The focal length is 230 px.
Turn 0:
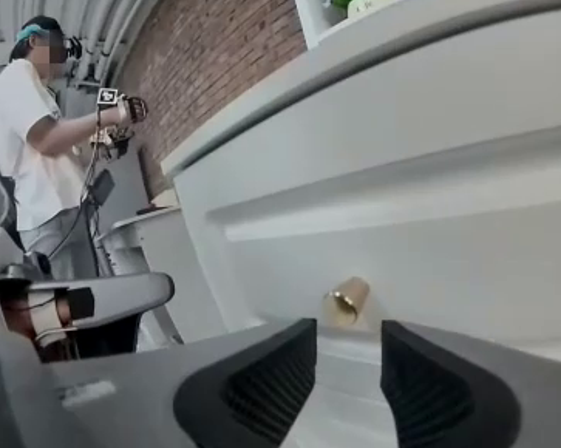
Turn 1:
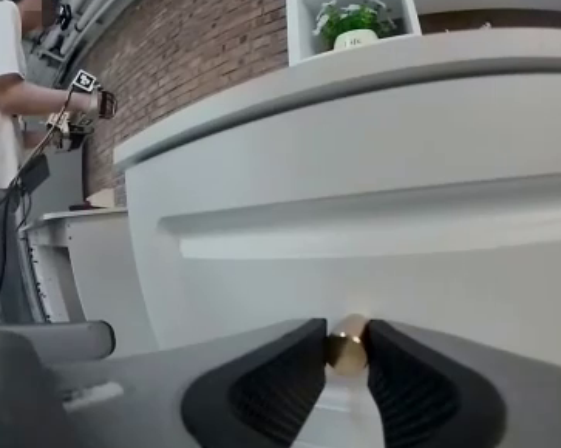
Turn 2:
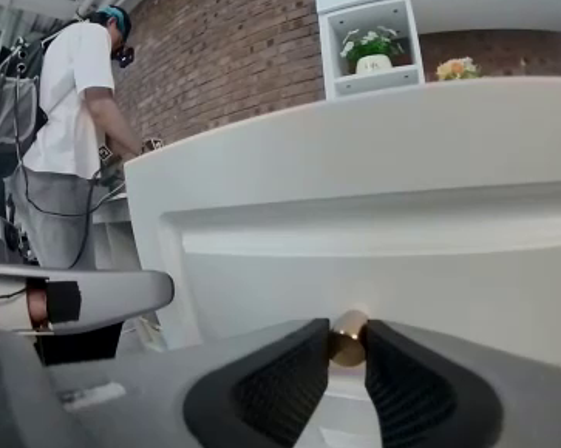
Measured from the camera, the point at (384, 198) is 9.6 cm away.
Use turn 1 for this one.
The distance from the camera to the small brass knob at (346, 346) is 9.9 cm.
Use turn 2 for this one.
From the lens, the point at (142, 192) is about 17.4 cm away.
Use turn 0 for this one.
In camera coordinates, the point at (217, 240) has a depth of 20.7 cm.
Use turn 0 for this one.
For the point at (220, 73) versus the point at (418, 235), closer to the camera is the point at (418, 235).
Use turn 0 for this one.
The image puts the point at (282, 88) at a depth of 11.6 cm.
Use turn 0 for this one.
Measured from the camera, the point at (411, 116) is 7.9 cm away.
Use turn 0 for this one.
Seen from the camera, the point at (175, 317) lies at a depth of 80.2 cm.
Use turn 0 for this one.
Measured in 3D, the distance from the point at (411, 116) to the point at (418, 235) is 5.6 cm.
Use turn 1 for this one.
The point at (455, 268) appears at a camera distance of 8.5 cm.
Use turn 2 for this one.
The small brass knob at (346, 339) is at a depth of 10.0 cm.
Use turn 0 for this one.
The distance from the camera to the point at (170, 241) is 80.5 cm.
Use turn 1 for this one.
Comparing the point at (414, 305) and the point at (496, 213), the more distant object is the point at (414, 305).
